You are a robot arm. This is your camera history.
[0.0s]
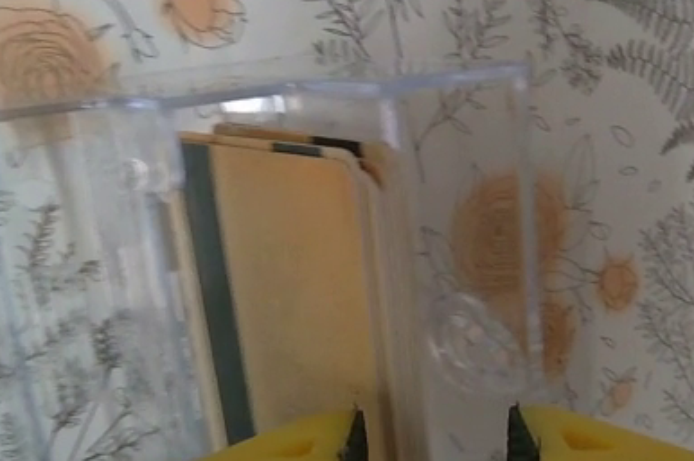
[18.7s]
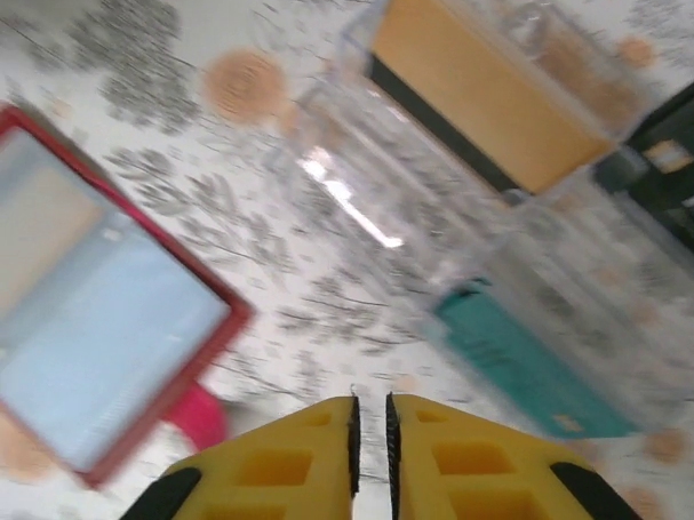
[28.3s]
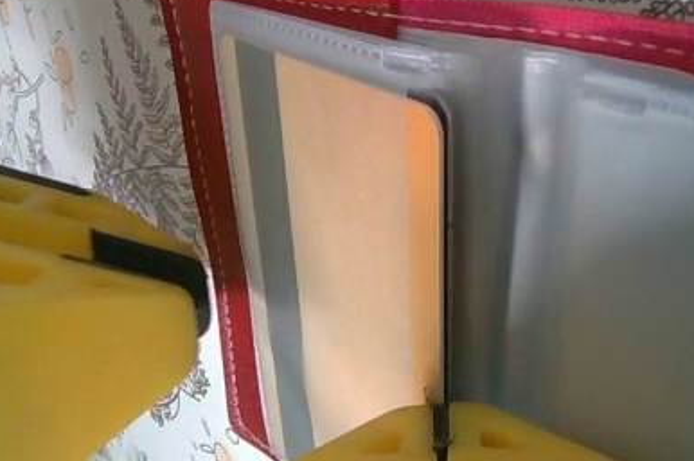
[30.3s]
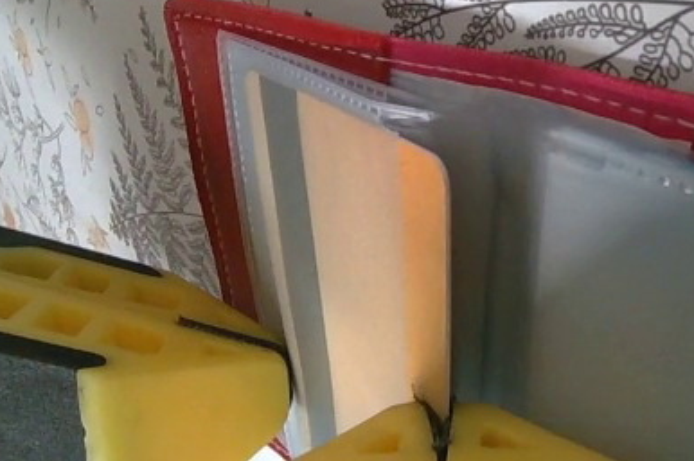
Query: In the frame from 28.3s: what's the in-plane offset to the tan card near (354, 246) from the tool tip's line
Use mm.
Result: Go 12 millimetres left and 18 millimetres up.
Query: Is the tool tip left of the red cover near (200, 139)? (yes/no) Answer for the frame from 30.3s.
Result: no
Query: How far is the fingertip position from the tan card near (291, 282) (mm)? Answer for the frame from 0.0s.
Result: Distance is 32 millimetres.
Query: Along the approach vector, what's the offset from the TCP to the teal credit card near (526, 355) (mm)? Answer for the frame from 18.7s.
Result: 78 millimetres in the pointing direction.
